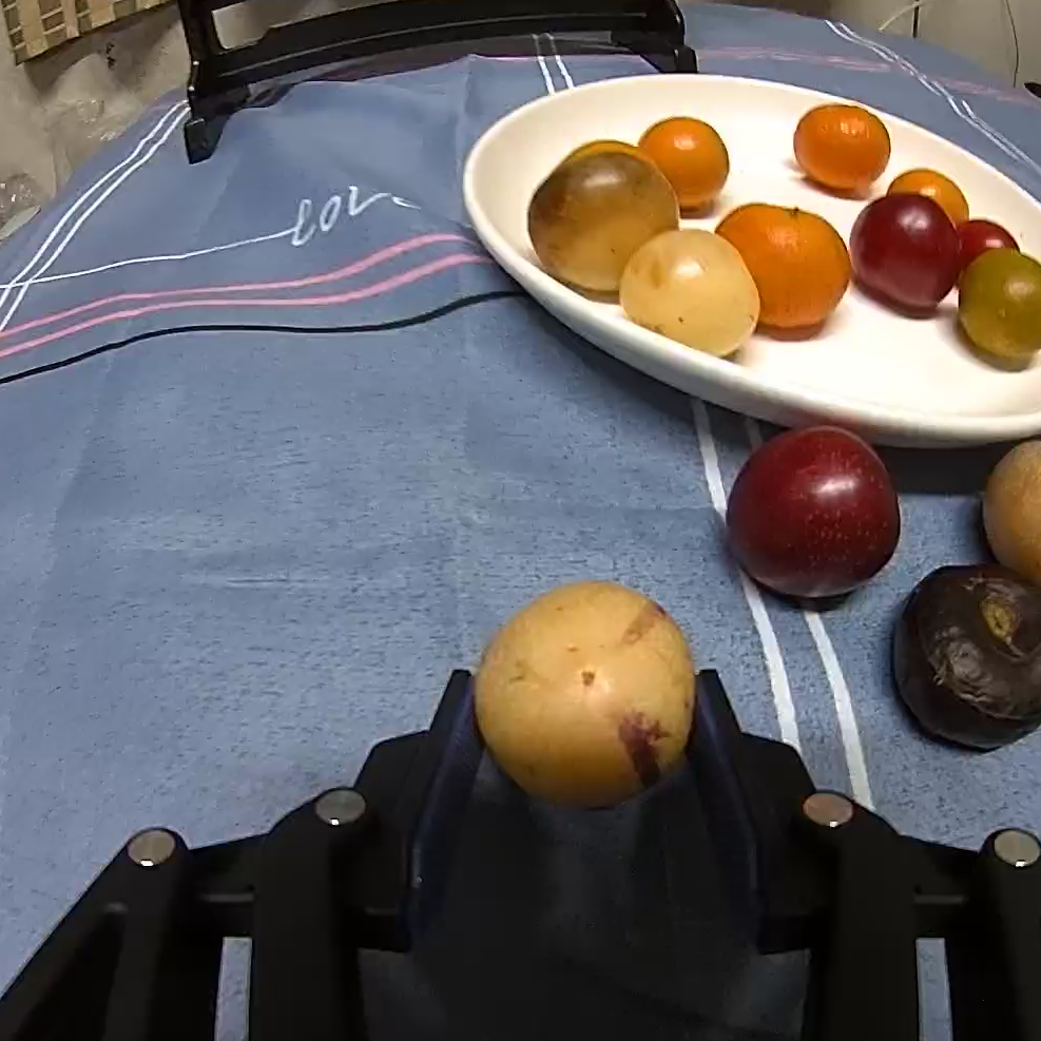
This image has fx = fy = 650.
[request] To drag the yellow-tan round fruit at pixel (583, 692) away from the red plum at pixel (812, 509), should I pull it rightward in the picture?
a) yes
b) no
[reply] b
[request] Suppose someone mistakenly exchanged the positions of the red plum at pixel (812, 509) and the yellow-tan round fruit at pixel (583, 692). Would the yellow-tan round fruit at pixel (583, 692) end up on the left or right of the red plum at pixel (812, 509) from this camera's view?
a) right
b) left
[reply] a
[request] Suppose you stand behind the camera facing the same way. Which shoulder, left or right, is the dark wrinkled fruit at pixel (986, 655) closer to?
a) left
b) right
[reply] b
[request] For someone behind the camera facing the same way, is the dark wrinkled fruit at pixel (986, 655) on their right-hand side?
a) yes
b) no
[reply] a
